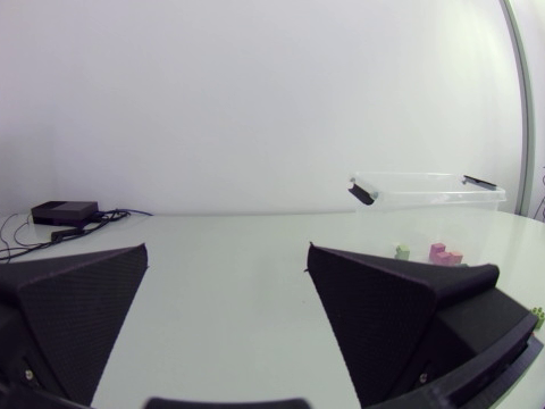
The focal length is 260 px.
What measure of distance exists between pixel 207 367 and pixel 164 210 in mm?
634

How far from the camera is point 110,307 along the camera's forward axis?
0.216 ft

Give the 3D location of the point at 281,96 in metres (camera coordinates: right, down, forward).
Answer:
(0.034, -0.324, 0.729)

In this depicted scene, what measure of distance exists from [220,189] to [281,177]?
19.1cm

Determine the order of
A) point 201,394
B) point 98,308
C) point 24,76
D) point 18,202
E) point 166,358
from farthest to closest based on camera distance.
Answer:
point 18,202 > point 24,76 > point 166,358 > point 201,394 > point 98,308

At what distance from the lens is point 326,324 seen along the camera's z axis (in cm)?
33.2

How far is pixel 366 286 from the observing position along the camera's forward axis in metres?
0.071

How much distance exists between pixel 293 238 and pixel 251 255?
0.139 metres

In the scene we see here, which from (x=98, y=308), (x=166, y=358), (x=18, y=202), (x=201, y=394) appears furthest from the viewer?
(x=18, y=202)

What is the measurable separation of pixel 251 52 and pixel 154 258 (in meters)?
0.637

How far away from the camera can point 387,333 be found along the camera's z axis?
0.060 meters

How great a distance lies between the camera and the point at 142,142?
723 millimetres

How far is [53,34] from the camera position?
55.0 cm

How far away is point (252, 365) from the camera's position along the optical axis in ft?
0.850

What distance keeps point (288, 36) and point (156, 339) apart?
83.0 centimetres

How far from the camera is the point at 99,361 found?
0.185 feet

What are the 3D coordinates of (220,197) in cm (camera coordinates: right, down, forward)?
(-16.1, -2.3, 79.4)

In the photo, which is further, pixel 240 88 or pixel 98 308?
pixel 240 88

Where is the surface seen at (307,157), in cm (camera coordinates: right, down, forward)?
(11.0, -14.4, 78.7)

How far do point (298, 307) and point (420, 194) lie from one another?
0.784ft

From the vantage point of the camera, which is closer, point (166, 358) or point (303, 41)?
point (166, 358)

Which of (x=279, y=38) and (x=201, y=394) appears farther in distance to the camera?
(x=279, y=38)

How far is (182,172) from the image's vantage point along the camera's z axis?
29.98 inches
